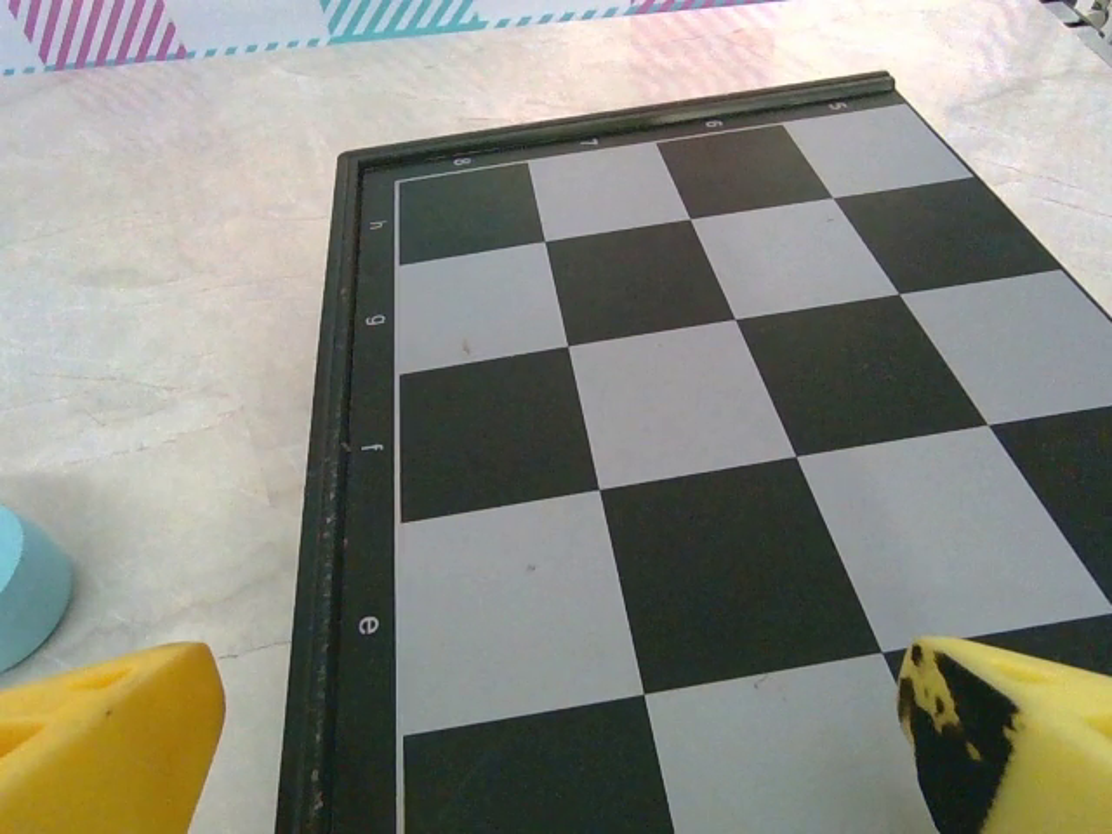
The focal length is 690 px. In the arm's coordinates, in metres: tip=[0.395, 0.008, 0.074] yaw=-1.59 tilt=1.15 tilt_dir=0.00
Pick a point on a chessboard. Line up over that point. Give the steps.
Chessboard: at (695, 435)
Spot straight below the gripper: (567, 722)
Gap right in the picture ≈ 0.029 m
Gap up in the picture ≈ 0.056 m
Picture right, in the arm's axes = (cos(yaw), sin(yaw)) = (cos(-1.59), sin(-1.59)) = (-0.019, -1.000)
Picture up, in the arm's axes = (-sin(yaw), cos(yaw)) = (1.000, -0.019)
Move = gap right * picture right + gap up * picture up = 0.029 * (-0.019, -1.000) + 0.056 * (1.000, -0.019) = (0.055, -0.030) m
New position = tip + move = (0.395, 0.008) + (0.055, -0.030) = (0.450, -0.022) m
Distance to move = sqrt(0.055^2 + (-0.030)^2) = 0.063 m
Lined up already (within 0.02 m)? 0.063 >= 0.02, so no
